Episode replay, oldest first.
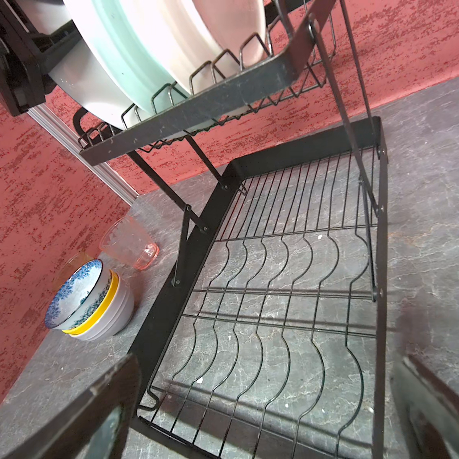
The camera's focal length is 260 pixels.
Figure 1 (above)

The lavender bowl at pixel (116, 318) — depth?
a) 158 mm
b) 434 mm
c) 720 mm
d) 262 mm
b
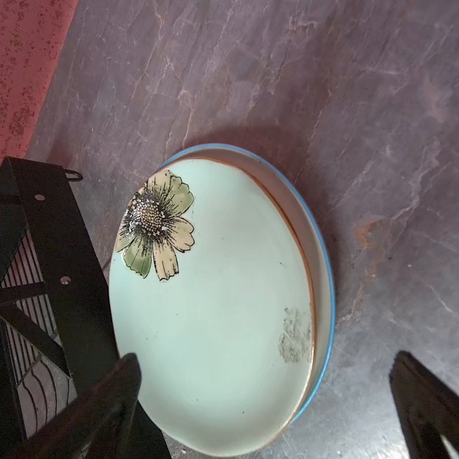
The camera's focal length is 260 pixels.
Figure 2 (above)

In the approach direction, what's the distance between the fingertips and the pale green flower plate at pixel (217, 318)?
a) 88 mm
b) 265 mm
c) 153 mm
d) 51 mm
a
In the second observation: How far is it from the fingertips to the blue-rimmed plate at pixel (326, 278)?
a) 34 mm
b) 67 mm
b
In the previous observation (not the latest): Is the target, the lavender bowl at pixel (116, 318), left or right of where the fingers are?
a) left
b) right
a
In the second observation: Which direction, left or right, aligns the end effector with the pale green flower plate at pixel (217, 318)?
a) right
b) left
b
